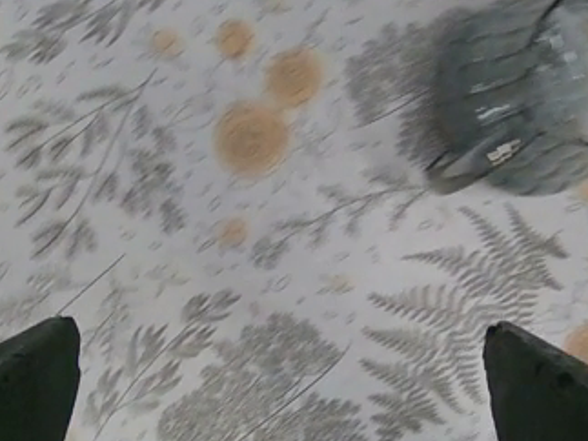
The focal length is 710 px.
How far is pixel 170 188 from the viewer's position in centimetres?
38.7

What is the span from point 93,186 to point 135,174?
0.077 feet

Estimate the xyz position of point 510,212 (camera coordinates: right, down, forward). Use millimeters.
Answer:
(125, -4, 412)

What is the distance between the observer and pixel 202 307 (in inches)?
15.29

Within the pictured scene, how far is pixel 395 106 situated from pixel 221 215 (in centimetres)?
11.6

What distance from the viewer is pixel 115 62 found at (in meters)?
0.384

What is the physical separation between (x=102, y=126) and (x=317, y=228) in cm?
12.9

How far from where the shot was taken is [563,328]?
41.5 centimetres

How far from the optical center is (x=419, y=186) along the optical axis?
405 mm

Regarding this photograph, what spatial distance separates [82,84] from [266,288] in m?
0.148

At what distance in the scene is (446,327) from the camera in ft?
1.331

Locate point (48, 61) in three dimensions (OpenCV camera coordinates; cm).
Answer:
(-13.1, -8.5, 38.0)

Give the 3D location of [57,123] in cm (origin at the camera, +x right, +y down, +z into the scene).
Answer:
(-12.7, -5.2, 38.0)

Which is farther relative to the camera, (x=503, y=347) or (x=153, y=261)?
(x=153, y=261)

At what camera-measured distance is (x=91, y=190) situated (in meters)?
0.382

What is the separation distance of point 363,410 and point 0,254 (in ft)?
0.710

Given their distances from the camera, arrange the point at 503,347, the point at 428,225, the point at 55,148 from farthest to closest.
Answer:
the point at 428,225
the point at 55,148
the point at 503,347

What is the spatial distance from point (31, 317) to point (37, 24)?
0.157 m

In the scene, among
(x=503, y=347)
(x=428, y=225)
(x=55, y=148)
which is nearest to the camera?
(x=503, y=347)

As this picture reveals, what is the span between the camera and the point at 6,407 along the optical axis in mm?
109

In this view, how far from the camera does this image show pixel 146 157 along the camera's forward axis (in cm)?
38.6

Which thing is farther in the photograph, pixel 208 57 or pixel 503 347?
pixel 208 57

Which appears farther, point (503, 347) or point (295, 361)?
point (295, 361)
